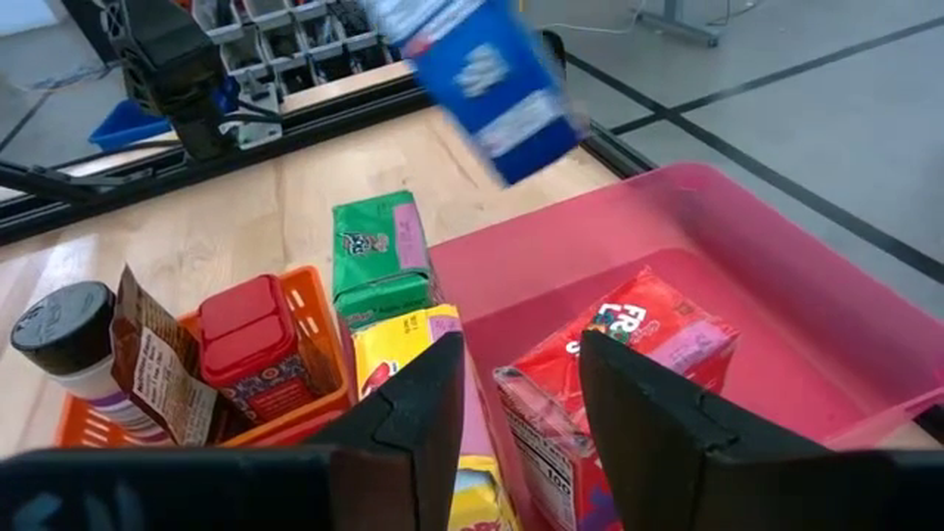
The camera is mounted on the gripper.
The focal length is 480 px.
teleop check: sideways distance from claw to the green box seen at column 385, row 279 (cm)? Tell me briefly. Approximately 4.8 centimeters left.
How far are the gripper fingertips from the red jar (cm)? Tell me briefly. It's 17.0 centimeters.
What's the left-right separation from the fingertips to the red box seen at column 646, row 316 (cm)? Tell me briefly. 4.7 centimeters right to line up with the red box seen at column 646, row 316.
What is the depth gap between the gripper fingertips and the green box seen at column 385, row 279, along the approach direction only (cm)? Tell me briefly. Something like 8.7 centimeters.
